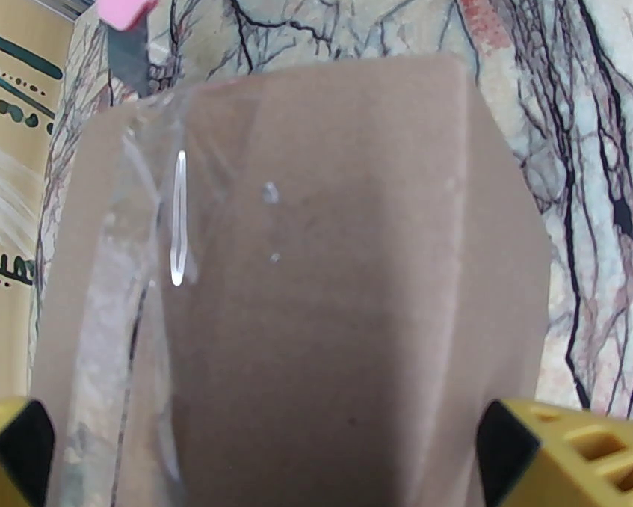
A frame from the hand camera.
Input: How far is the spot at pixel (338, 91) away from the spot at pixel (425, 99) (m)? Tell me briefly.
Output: I get 0.019 m.
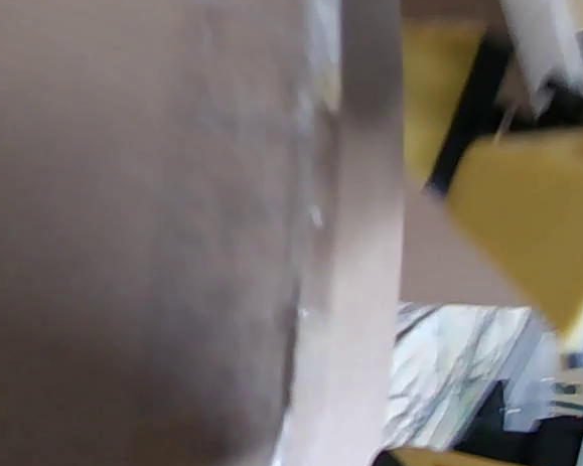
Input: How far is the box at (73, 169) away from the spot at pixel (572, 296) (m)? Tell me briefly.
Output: I get 0.091 m.
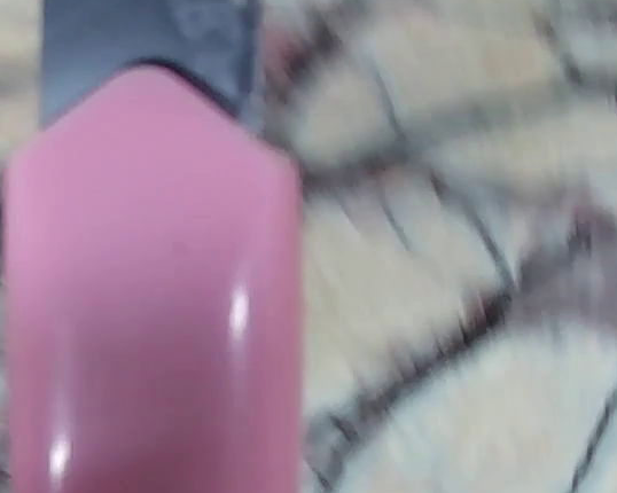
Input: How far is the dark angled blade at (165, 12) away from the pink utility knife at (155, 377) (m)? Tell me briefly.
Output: I get 0.034 m.
